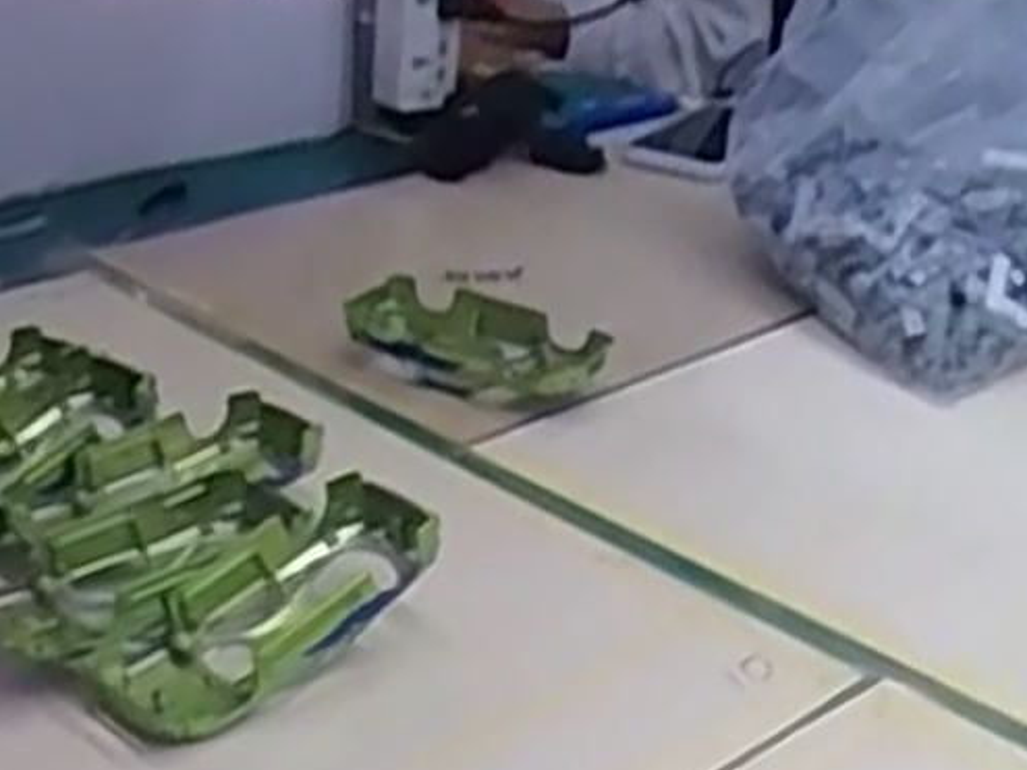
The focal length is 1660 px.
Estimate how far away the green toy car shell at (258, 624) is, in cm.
59.8
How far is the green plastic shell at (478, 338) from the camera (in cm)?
83.5
